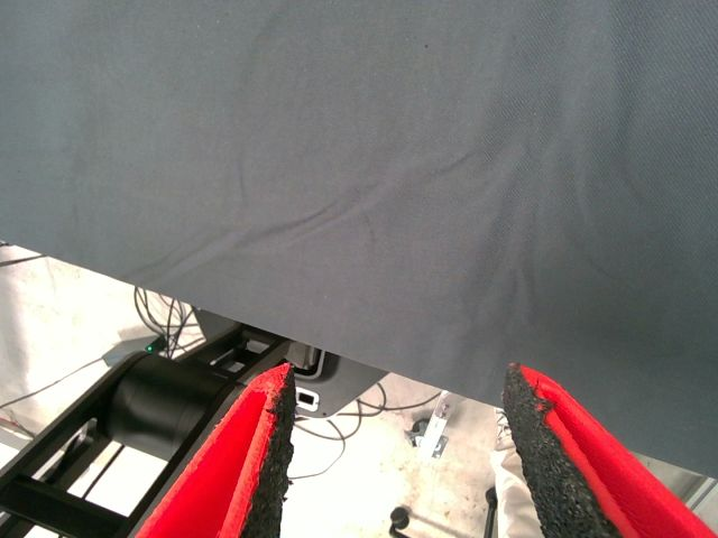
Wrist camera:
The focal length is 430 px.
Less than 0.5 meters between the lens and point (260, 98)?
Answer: yes
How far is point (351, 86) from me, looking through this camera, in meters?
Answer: ~0.21 meters
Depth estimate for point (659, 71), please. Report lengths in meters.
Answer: ~0.18 meters
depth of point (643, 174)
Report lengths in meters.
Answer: ~0.19 meters
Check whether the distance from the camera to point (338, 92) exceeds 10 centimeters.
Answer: yes
